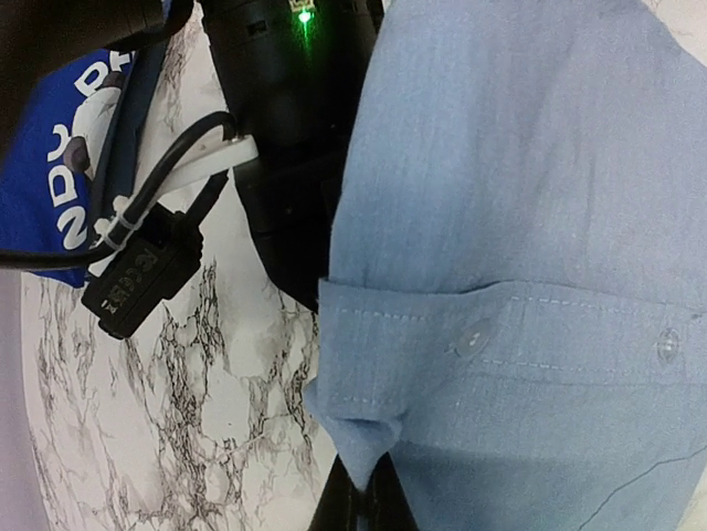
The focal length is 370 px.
The z-distance from the camera to the spot at (644, 176) is 11 cm.
The camera is separated from the spot at (340, 245) by 9 cm.
Relative to the camera, the spot at (386, 319) sits at a depth of 9 cm.
Out of the spot at (191, 493) and the spot at (270, 149), the one further from the camera is the spot at (191, 493).
